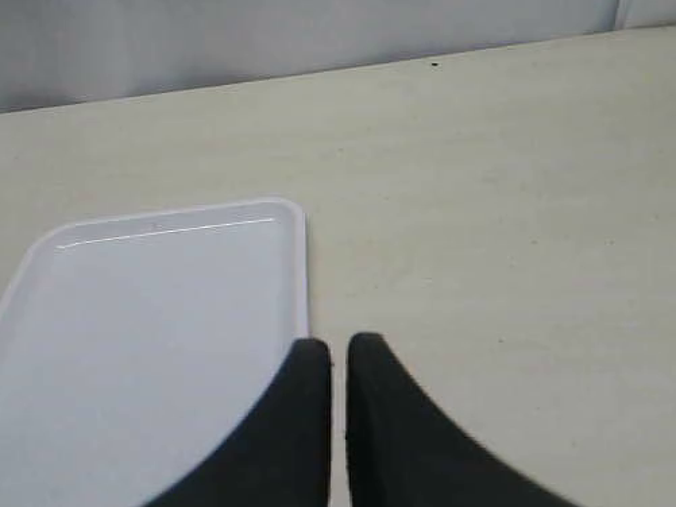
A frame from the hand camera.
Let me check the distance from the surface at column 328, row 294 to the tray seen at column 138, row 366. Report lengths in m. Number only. 0.118
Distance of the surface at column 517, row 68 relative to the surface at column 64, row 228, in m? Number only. 0.421
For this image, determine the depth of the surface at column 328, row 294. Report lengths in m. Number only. 0.406
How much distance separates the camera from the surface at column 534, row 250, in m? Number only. 0.416
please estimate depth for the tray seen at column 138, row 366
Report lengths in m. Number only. 0.377
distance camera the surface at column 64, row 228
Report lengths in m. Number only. 0.474
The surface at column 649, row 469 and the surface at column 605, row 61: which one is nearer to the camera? surface at column 649, row 469
